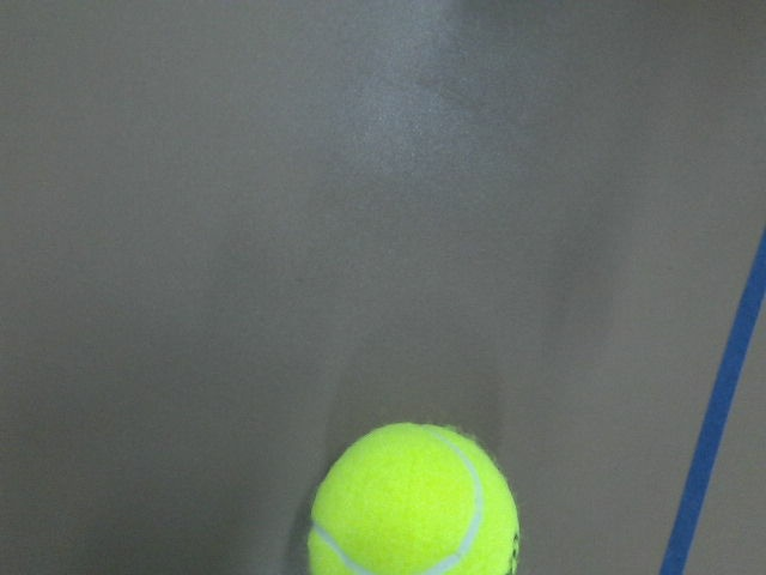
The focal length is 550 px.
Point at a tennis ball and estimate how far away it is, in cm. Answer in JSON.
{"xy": [413, 502], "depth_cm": 15.5}
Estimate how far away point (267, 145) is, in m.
0.215
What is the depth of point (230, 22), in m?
0.216
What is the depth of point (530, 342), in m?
0.225
